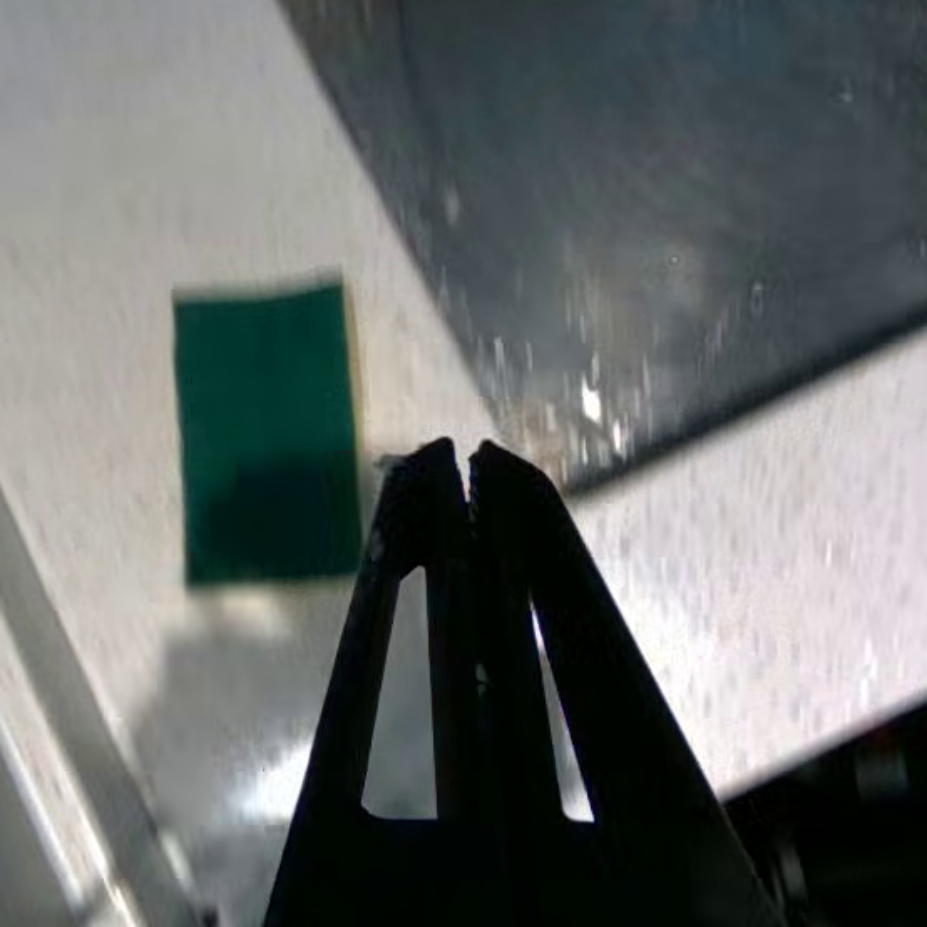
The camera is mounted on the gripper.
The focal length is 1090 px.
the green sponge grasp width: 54 mm
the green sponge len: 87 mm
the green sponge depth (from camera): 328 mm
